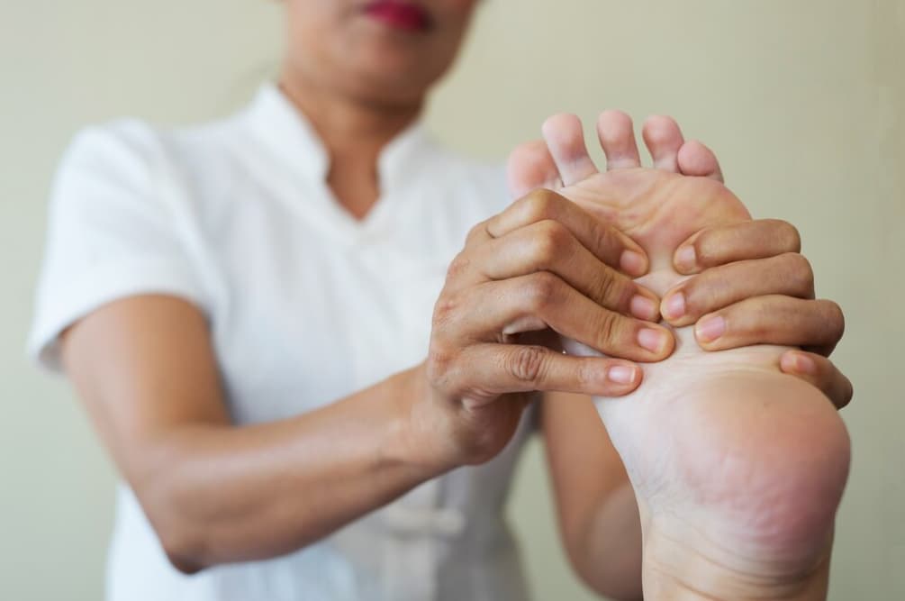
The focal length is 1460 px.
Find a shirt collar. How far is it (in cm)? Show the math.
Pixel: (313, 150)
Endpoints: (249, 119), (421, 164)
Size in the image = √((421 - 249)² + (164 - 119)²) = 178 px
True size ≈ 14.0 cm
Distance = focal length × true size / size in the image = 1460 × 14.0 / 178 = 114.8 cm
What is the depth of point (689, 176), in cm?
78.6
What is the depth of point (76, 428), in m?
1.463
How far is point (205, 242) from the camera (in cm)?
105.3
